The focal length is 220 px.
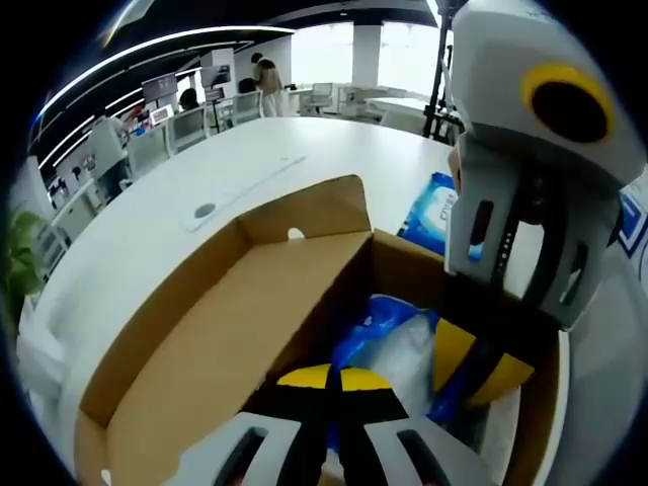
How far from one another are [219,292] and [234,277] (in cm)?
2.0

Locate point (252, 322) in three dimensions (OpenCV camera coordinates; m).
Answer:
(-0.046, 0.032, 0.109)

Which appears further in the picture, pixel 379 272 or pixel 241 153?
pixel 241 153

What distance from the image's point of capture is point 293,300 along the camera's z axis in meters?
0.109

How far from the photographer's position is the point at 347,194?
0.136 meters

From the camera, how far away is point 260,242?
8.47 inches

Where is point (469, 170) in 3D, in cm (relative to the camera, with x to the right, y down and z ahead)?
(5.8, -4.1, 7.2)

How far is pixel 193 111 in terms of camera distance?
1.352 m

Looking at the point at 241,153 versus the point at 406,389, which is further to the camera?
the point at 241,153

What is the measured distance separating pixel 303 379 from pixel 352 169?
38.9 cm

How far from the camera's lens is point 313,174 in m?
0.371

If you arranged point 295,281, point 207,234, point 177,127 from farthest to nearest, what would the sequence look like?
point 177,127, point 207,234, point 295,281

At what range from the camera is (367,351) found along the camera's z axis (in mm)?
118

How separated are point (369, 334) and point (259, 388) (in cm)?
7.3

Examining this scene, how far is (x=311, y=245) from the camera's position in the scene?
6.07 inches

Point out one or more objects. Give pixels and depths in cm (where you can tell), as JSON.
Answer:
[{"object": "shoe box", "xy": [233, 333], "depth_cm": 10.9}, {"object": "worktop", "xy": [151, 218]}]

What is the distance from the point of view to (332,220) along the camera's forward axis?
0.150 m

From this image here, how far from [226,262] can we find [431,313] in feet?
0.648
